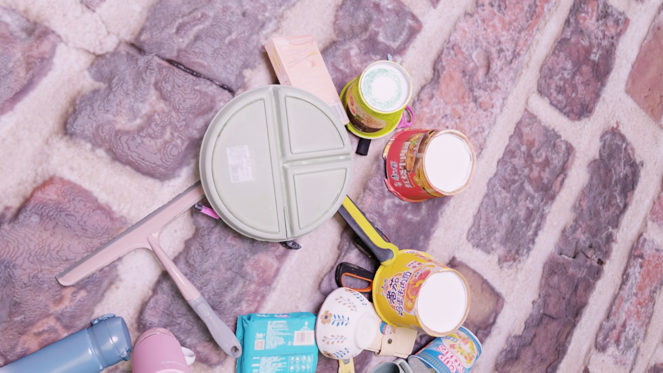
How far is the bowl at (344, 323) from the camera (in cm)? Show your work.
Edge pixels: (348, 287), (348, 359)
True size ≈ 11.3 cm
Size in the image = 359 - 287 = 72 px
Focal length ≈ 480 px
Depth = focal length * true size / size in the image = 480 * 11.3 / 72 = 75.3 cm
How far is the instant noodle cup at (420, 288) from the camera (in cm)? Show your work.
Edge pixels: (371, 293), (470, 293)
True size ≈ 16.3 cm
Size in the image = 470 - 371 = 99 px
Depth = focal length * true size / size in the image = 480 * 16.3 / 99 = 79.0 cm
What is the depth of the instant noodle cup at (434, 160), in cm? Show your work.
Edge pixels: (382, 156), (475, 156)
True size ≈ 16.1 cm
Size in the image = 475 - 382 = 93 px
Depth = focal length * true size / size in the image = 480 * 16.1 / 93 = 83.1 cm
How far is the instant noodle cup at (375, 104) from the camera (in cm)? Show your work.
Edge pixels: (375, 61), (375, 138)
True size ≈ 12.2 cm
Size in the image = 138 - 61 = 77 px
Depth = focal length * true size / size in the image = 480 * 12.2 / 77 = 76.1 cm
